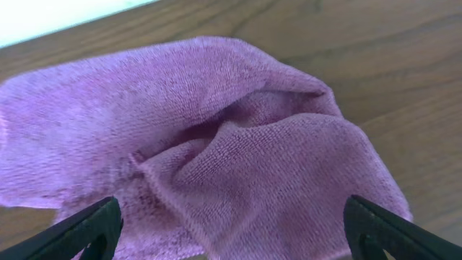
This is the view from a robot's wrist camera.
| Fingers up or down in cam image for the cloth at <185, 126> | up |
| the cloth at <185, 126> side relative to gripper (left/right) | left |
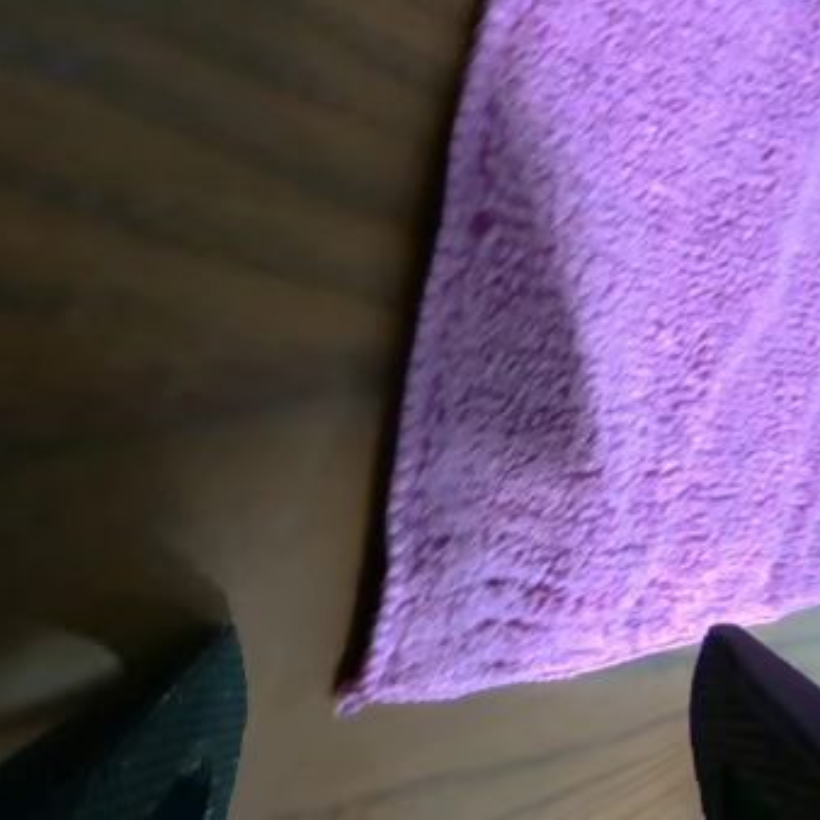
| Fingers up or down in cam image for the cloth at <775, 127> | up |
| the cloth at <775, 127> side relative to gripper (left/right) | right |
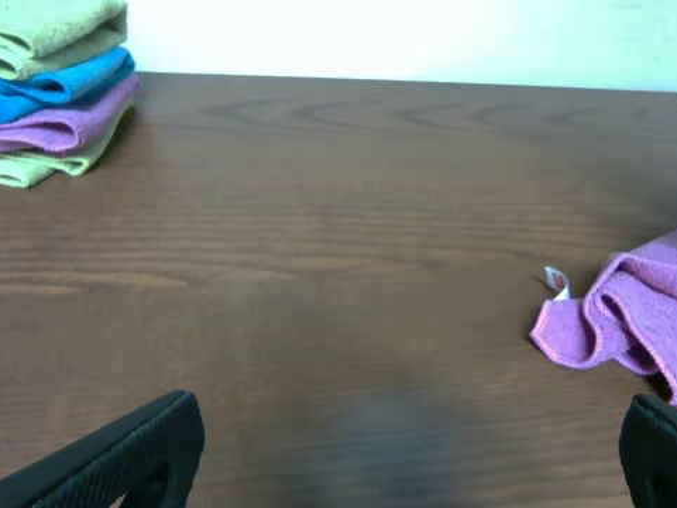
| the cloth at <663, 318> side relative to gripper (left/right) | right |
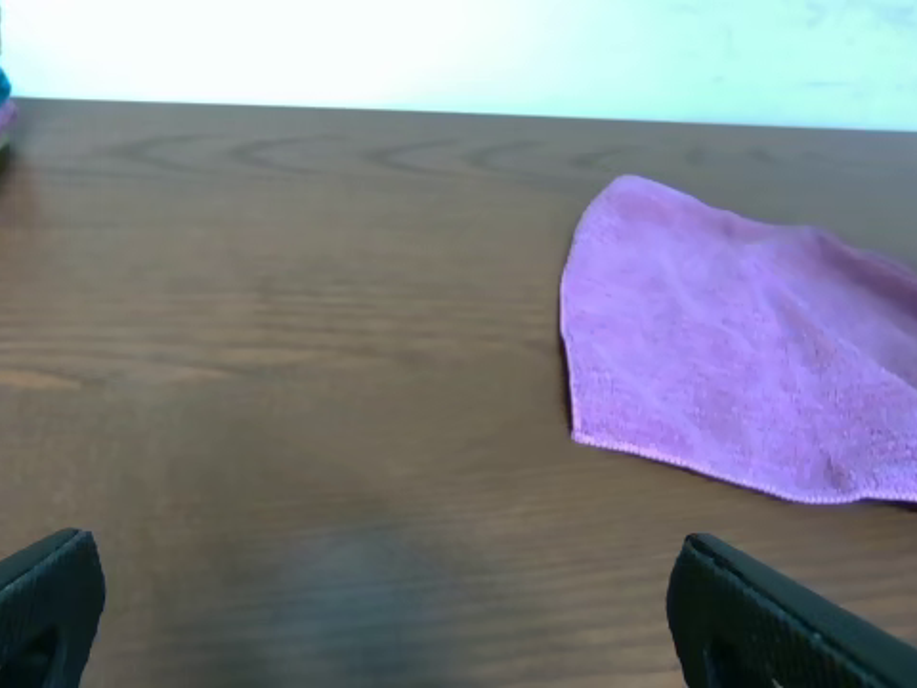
| the cloth at <778, 365> side relative to gripper (left/right) | right |
